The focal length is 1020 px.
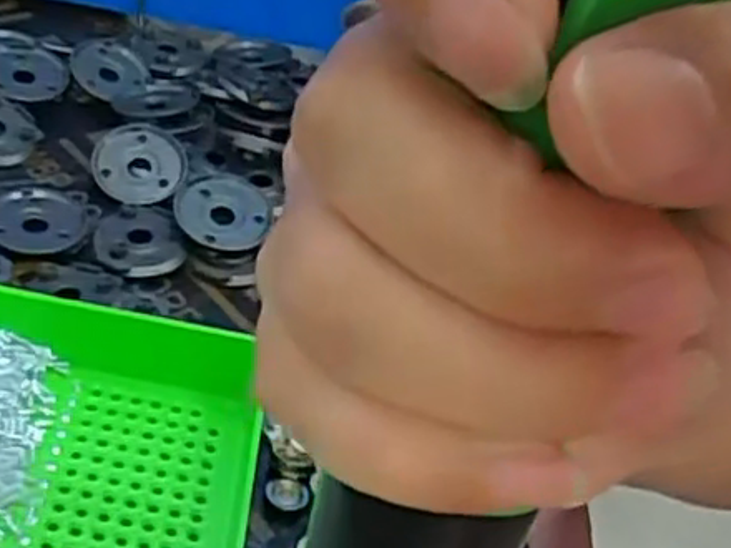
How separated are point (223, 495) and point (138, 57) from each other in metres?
0.275

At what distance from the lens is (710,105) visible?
111 mm

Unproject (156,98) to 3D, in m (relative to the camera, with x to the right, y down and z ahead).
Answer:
(-0.103, -0.086, 0.489)

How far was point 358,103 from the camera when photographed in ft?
0.402

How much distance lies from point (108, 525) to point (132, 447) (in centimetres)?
3.1

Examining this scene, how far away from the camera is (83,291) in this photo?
384mm

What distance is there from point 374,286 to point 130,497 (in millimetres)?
216

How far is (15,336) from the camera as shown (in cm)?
34.1

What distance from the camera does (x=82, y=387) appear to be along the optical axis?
34.4cm

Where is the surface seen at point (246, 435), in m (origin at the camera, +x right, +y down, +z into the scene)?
(-0.041, 0.055, 0.348)

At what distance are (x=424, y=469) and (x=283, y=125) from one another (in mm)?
381

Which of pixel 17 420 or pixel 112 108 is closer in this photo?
pixel 17 420

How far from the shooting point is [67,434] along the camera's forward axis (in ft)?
1.080

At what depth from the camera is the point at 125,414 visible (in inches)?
13.46

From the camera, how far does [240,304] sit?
0.416m

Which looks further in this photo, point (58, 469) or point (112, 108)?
point (112, 108)

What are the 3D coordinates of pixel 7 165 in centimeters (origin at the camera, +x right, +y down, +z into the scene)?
(-16.1, -4.9, 44.1)

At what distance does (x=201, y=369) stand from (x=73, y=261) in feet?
0.282

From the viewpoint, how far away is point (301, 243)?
5.18 inches
